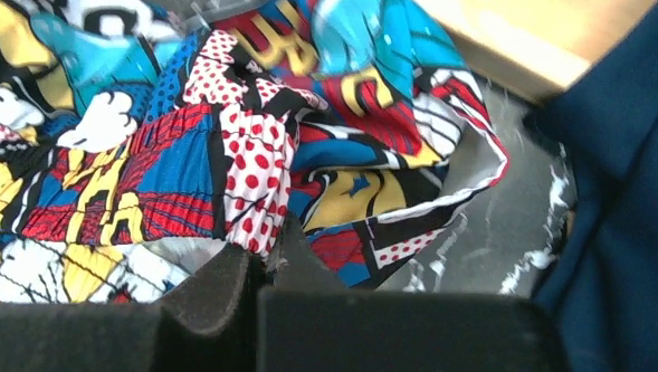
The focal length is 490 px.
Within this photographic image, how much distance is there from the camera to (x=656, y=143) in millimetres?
220

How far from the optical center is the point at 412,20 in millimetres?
212

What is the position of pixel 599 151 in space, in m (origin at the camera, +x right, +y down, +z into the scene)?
(0.129, -0.017, 0.240)

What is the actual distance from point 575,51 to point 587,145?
61 millimetres

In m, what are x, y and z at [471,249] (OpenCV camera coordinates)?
(0.082, 0.037, 0.289)

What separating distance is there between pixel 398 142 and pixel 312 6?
0.09 meters

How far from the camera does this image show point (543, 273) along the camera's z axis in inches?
11.14

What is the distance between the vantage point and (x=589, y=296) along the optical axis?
259 millimetres

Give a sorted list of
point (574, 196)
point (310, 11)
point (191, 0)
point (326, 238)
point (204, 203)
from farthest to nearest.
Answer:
point (191, 0) → point (574, 196) → point (310, 11) → point (326, 238) → point (204, 203)

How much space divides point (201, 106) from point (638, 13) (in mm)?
250

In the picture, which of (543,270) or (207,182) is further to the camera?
(543,270)

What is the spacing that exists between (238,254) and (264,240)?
0.01m

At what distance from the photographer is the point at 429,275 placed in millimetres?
293

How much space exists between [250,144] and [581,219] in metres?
0.21

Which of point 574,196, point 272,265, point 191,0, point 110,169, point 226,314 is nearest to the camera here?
point 226,314

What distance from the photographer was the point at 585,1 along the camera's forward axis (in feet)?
0.88

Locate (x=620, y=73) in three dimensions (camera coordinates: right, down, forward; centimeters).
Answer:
(13.0, -5.1, 22.2)

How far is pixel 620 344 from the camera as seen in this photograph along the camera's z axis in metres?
0.24

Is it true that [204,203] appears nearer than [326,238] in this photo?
Yes

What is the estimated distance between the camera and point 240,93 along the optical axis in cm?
13.7

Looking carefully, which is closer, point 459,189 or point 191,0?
point 459,189

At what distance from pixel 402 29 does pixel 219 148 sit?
0.389 ft

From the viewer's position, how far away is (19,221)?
0.15 m
